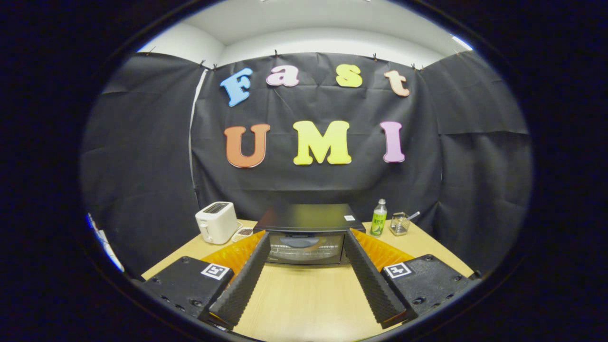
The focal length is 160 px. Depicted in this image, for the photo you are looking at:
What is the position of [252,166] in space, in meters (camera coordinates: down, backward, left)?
(-0.075, -0.898, 0.337)

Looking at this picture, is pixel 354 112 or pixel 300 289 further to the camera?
pixel 354 112

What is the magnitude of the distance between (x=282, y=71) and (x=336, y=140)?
2.390 ft

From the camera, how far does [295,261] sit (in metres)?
0.429

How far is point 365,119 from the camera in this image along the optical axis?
34.71 inches

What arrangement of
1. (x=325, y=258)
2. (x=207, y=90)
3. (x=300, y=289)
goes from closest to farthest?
(x=300, y=289)
(x=325, y=258)
(x=207, y=90)

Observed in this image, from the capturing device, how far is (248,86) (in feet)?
2.866

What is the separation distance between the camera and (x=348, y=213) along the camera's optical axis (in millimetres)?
503

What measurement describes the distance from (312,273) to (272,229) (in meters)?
0.220

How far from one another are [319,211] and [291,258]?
210 mm

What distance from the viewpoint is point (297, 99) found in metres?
0.885

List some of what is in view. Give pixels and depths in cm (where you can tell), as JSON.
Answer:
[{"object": "utensil", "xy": [400, 223], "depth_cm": 60.4}, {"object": "green bottle", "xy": [378, 218], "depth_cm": 58.2}, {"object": "black toaster oven", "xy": [308, 232], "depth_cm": 39.1}, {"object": "wooden table", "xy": [304, 294]}, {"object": "white pop-up toaster", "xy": [216, 221], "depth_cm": 51.0}]

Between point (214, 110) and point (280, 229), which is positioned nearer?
point (280, 229)

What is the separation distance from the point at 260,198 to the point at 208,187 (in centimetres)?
39.5

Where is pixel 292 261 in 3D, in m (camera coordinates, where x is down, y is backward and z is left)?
(0.312, -0.429, 0.049)

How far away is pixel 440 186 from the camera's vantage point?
0.827m

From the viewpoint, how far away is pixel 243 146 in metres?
0.898

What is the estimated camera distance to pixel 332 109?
0.894m
